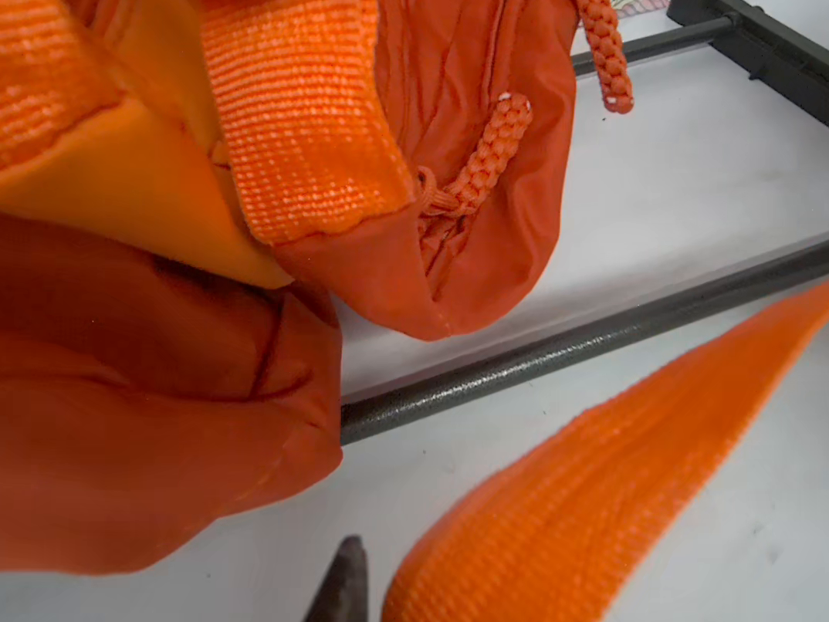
Lateral offset, tool tip to the strap at column 511, row 579? Measure in meters. Just the number. Count right as positive. 0.012
